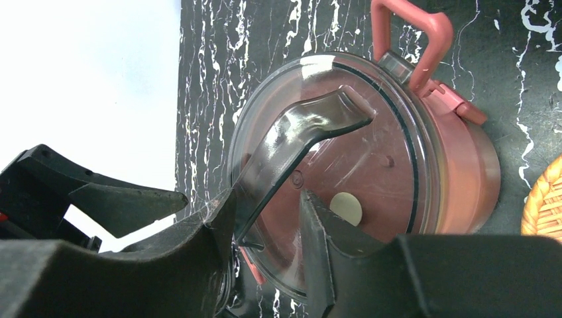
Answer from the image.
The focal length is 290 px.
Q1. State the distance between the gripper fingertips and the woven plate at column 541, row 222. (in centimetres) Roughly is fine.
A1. Approximately 21 centimetres.

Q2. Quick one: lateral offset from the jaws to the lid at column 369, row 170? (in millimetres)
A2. For the lid at column 369, row 170: 51 millimetres to the right.

